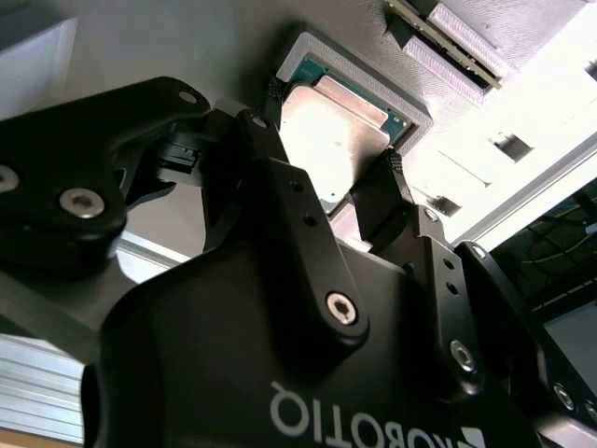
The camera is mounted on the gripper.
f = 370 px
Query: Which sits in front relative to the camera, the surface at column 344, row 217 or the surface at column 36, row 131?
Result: The surface at column 36, row 131
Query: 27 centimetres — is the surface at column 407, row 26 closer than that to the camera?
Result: Yes
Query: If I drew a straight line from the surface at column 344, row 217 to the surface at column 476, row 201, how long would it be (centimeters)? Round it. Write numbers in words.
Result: Seven centimetres
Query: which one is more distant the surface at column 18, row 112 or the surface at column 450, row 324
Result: The surface at column 18, row 112
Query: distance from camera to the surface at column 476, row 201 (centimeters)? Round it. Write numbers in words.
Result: Eighteen centimetres
